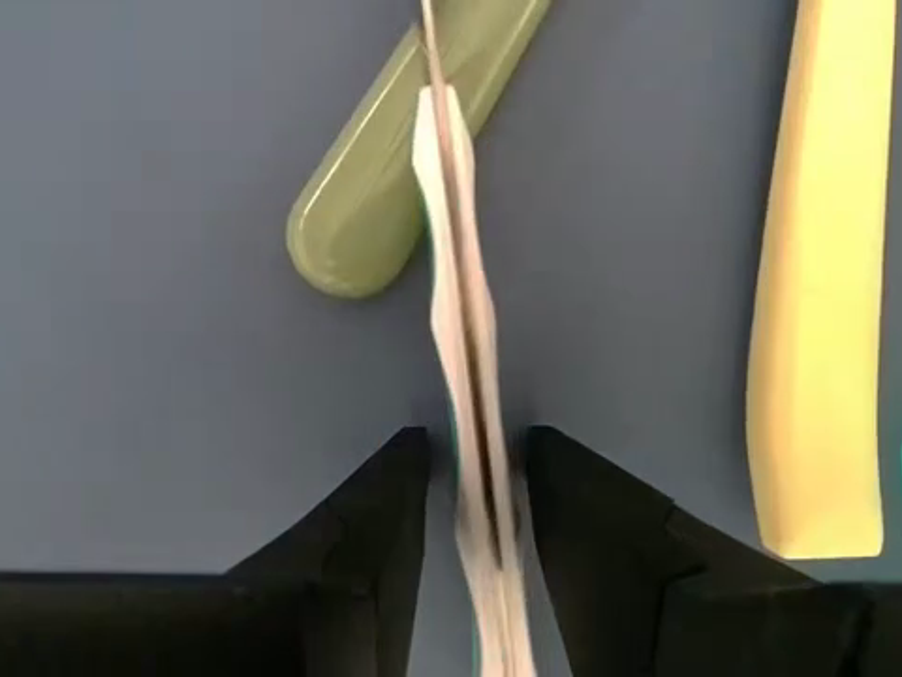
(1) Along the gripper's pointing direction, how far is the fingertip plane from the pale green handle?
Solution: 0.006 m
(2) Would you say the pale green handle is left or right of the gripper?
Solution: left
(3) Gripper vs the pale green handle in the camera picture: move up or move down to point straight at it?
Solution: up
